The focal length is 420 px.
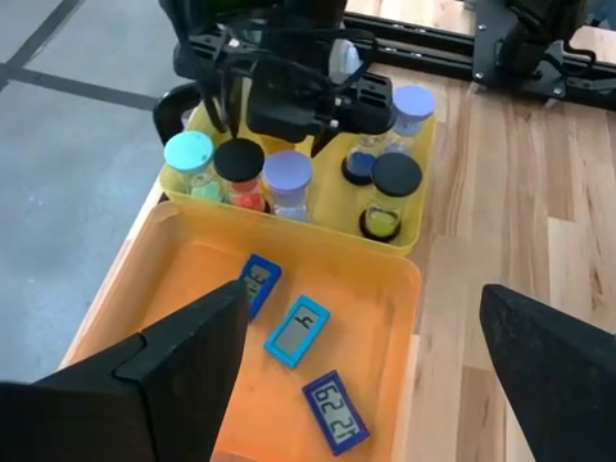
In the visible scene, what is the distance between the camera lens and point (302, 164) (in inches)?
14.79

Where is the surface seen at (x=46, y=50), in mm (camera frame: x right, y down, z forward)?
(-1121, -776, 1850)

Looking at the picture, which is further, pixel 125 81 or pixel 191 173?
pixel 125 81

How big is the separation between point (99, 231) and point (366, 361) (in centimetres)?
127.3

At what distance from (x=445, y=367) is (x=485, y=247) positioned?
14.5cm

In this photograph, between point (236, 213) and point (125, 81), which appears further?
point (125, 81)

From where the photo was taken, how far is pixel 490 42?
1.900 ft

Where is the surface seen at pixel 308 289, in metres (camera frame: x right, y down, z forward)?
(0.001, 0.059, 0.424)

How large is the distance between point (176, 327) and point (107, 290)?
0.33 m

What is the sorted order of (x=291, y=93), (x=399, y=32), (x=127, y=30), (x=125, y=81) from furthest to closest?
1. (x=127, y=30)
2. (x=125, y=81)
3. (x=399, y=32)
4. (x=291, y=93)

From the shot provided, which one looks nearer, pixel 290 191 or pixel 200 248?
pixel 290 191

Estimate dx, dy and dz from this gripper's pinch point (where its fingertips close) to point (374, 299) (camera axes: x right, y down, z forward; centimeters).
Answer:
(5.1, 5.0, 31.1)

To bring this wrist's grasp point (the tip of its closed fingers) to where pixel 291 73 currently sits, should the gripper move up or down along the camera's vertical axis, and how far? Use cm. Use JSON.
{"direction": "up", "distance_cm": 13.5}

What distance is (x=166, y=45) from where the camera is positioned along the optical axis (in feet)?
6.13

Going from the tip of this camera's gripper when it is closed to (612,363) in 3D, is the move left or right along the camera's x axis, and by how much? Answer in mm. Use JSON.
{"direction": "right", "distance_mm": 33}

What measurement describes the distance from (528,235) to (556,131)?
0.18 metres

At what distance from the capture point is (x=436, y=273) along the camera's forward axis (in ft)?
1.43

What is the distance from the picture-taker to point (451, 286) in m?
0.43

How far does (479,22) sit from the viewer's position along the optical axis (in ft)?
1.99

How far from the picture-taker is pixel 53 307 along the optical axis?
1.29 m

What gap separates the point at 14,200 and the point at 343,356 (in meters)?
1.51

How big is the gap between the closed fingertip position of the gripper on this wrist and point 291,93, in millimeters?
233

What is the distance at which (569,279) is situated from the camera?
432 mm

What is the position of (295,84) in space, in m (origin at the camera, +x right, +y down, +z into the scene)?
(-0.009, -0.107, 0.306)

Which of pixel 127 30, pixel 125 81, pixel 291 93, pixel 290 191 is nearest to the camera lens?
pixel 291 93

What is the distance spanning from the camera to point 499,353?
10.2 centimetres

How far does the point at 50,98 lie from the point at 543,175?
1.84 metres
